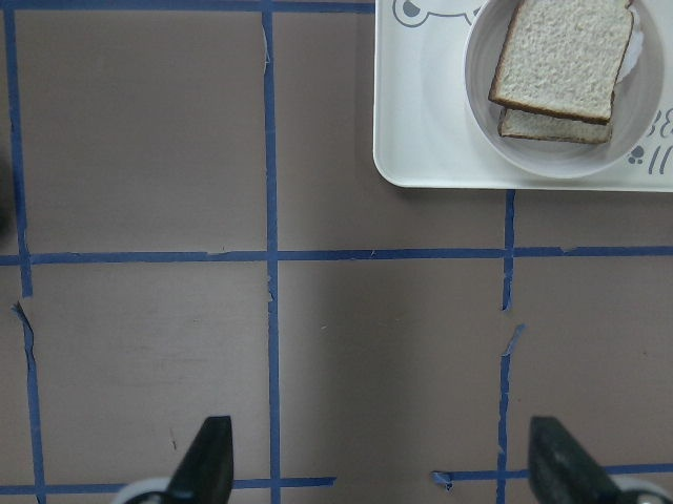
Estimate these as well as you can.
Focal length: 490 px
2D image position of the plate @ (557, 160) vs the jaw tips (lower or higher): higher
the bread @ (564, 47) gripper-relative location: 19cm to the right, 21cm up, 31cm forward
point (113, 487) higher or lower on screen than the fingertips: lower
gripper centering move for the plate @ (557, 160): 20cm to the right, 11cm up
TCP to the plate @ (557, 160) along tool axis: 35cm
